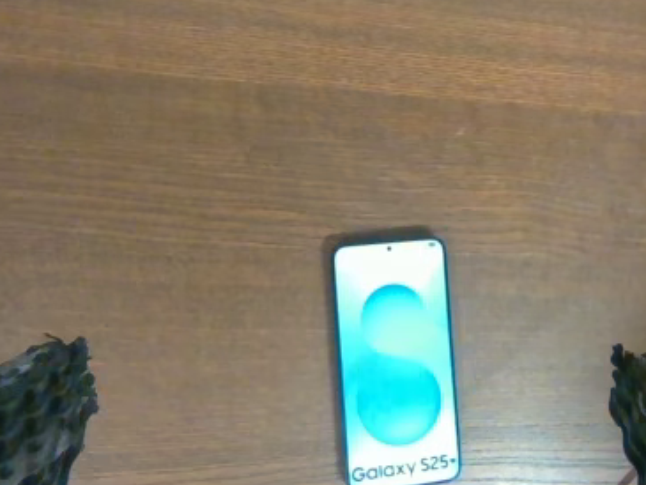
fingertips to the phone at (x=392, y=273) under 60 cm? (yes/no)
yes
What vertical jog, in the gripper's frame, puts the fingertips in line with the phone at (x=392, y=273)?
14.6 cm down
